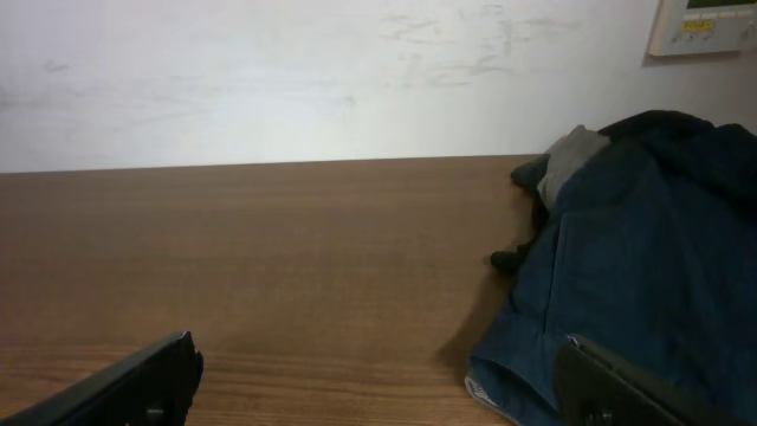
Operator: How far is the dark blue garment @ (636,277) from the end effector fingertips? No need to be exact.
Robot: about 11 inches
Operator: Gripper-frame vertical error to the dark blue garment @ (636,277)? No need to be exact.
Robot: down by 4 inches
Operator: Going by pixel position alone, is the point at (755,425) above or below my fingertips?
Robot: below
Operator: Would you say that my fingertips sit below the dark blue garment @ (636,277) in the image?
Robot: yes
